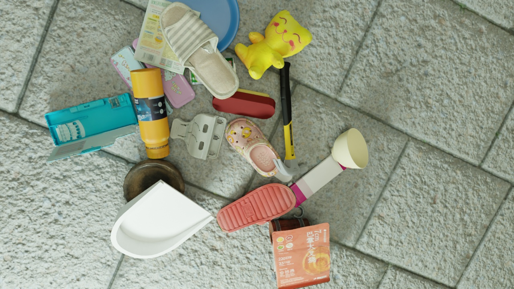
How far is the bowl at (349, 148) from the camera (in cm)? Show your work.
Edge pixels: (351, 128), (351, 168)
Actual size parallel to the image plane ≈ 11.7 cm
Apparent size = 168 − 128 = 40 px
Focal length ≈ 370 px
Distance from the camera = focal length × actual size / apparent size = 370 × 11.7 / 40 = 108.2 cm
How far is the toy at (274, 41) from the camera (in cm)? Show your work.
Edge pixels: (248, 72), (308, 30)
Actual size parallel to the image plane ≈ 19.7 cm
Apparent size = √((308 − 248)² + (72 − 30)²) = 73 px
Distance from the camera = focal length × actual size / apparent size = 370 × 19.7 / 73 = 99.8 cm
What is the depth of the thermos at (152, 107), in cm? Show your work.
Edge pixels: (144, 68), (158, 158)
Actual size parallel to the image plane ≈ 24.2 cm
Apparent size = √((158 − 144)² + (158 − 68)²) = 91 px
Distance from the camera = focal length × actual size / apparent size = 370 × 24.2 / 91 = 98.4 cm
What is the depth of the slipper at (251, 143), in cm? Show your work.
Edge pixels: (229, 122), (278, 171)
Actual size parallel to the image plane ≈ 19.3 cm
Apparent size = √((278 − 229)² + (171 − 122)²) = 69 px
Distance from the camera = focal length × actual size / apparent size = 370 × 19.3 / 69 = 103.5 cm
